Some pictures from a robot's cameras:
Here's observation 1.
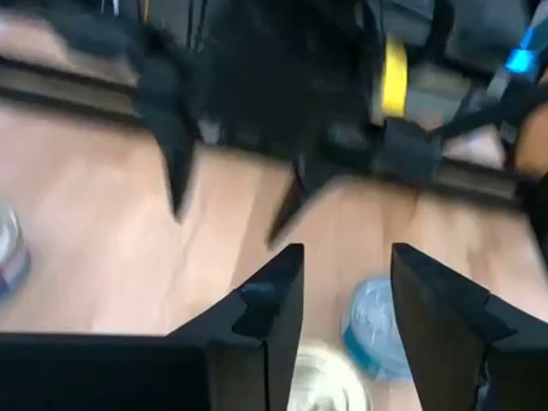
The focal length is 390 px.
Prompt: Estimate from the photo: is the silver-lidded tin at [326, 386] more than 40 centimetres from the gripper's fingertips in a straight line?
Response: no

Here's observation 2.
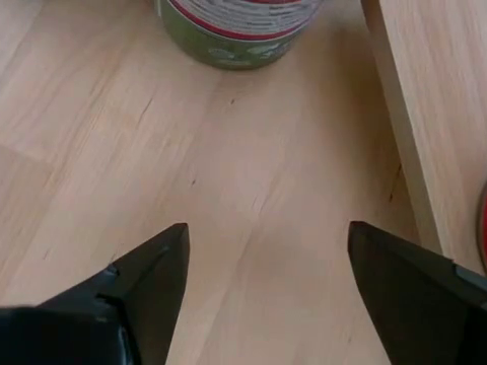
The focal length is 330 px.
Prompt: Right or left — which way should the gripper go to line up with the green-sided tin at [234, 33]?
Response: left

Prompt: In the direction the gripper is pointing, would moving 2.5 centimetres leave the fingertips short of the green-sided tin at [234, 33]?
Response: yes

